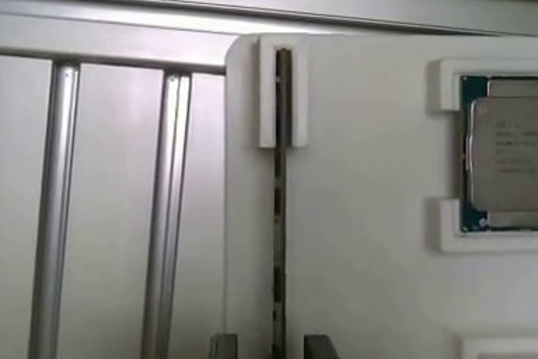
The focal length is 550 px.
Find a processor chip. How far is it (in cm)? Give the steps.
Pixel: (527, 125)
Edge pixels: (527, 77), (527, 229)
Span in pixels = 229 − 77 = 152 px
True span ≈ 5.0 cm
Depth = focal length × true span ÷ span in pixels = 550 × 5.0 ÷ 152 = 18.1 cm
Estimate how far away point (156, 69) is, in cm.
19.9
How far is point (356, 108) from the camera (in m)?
0.191
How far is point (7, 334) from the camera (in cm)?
19.4
